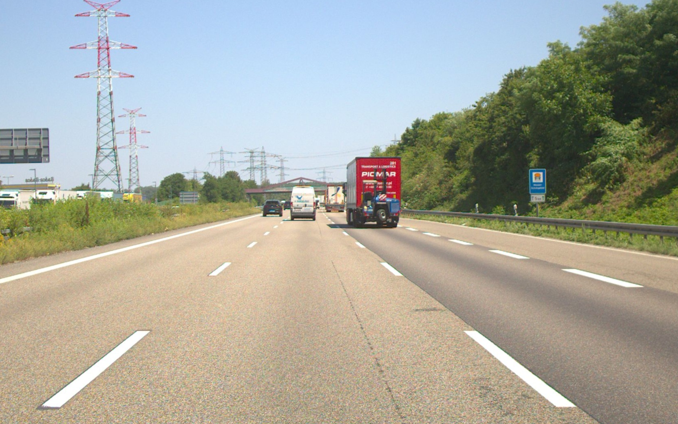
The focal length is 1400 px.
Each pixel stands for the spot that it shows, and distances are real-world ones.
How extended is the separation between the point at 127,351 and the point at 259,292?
8.62 meters

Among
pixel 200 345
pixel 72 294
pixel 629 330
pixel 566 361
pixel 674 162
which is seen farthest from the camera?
pixel 674 162

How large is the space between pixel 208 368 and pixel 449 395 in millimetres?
2612

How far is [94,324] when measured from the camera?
1682cm

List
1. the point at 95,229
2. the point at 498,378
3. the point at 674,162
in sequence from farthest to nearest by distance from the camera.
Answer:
the point at 674,162, the point at 95,229, the point at 498,378

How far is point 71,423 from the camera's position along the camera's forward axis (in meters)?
9.49

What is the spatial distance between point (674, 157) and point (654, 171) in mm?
1821

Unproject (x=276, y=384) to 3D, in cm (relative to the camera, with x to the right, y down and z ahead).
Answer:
(-52, 141, 1154)

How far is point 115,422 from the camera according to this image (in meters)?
9.44

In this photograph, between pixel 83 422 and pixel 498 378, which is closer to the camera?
pixel 83 422

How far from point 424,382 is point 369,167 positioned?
66333 mm

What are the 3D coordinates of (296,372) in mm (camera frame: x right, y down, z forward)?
(-371, 1395, 12239)

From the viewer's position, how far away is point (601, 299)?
21032 millimetres

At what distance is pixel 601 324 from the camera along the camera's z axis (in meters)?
17.0

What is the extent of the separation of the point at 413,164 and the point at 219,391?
67477 mm

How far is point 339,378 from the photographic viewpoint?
11.9 metres

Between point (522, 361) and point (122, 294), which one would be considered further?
point (122, 294)

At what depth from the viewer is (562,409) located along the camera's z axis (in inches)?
399

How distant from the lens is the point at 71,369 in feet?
40.6

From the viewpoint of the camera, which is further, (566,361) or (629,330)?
(629,330)

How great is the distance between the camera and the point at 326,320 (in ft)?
57.8

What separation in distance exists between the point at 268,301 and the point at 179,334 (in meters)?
4.83

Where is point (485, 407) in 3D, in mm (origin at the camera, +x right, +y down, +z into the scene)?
(1092, 1440, 10400)
